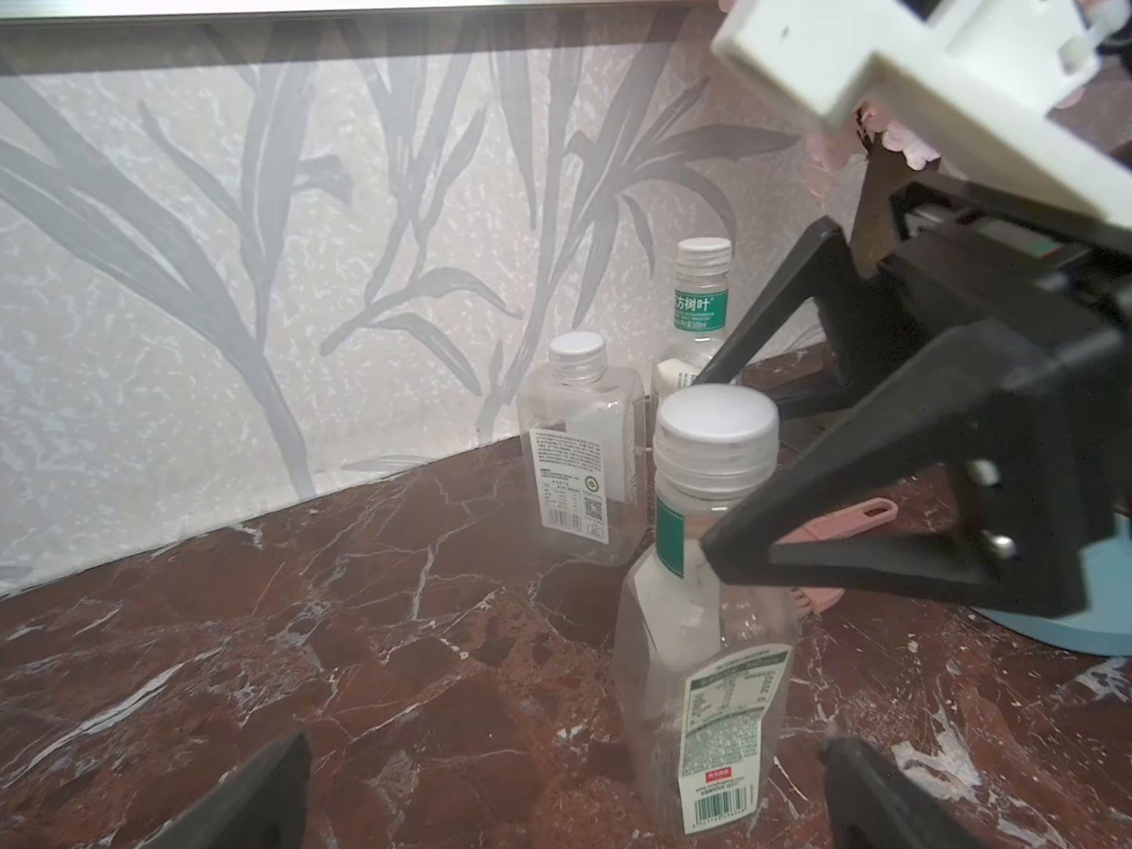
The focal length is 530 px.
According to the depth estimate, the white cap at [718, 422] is 7 in from the camera.
